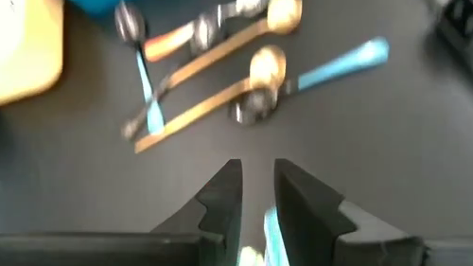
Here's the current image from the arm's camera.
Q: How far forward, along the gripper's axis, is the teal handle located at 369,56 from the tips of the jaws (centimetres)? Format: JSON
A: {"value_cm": 20.9}
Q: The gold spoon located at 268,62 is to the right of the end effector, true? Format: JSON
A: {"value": true}
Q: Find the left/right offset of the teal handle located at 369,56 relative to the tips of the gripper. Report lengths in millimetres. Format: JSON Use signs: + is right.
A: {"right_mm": 130}
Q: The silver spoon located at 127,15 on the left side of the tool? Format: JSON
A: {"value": true}
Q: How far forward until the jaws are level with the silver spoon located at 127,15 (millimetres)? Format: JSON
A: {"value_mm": 282}
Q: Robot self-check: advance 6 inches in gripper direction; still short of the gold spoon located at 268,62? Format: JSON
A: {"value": true}
